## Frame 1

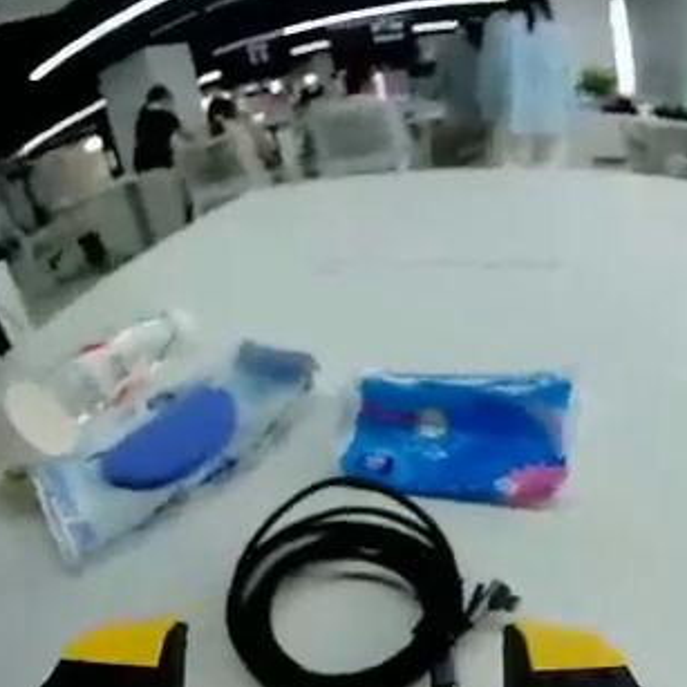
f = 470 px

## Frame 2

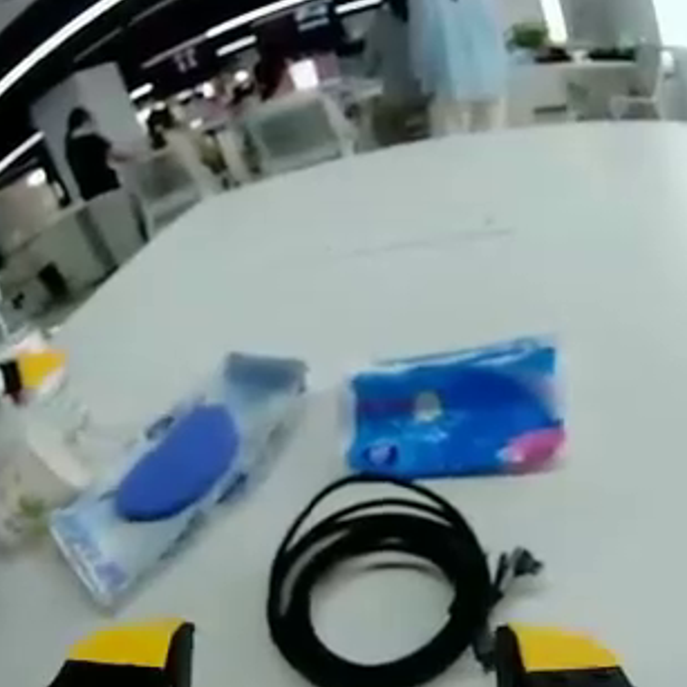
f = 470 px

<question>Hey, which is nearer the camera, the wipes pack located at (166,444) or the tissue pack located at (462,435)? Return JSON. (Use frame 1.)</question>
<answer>{"result": "tissue pack"}</answer>
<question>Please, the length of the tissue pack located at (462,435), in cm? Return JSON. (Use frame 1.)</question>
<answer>{"result_cm": 12.9}</answer>
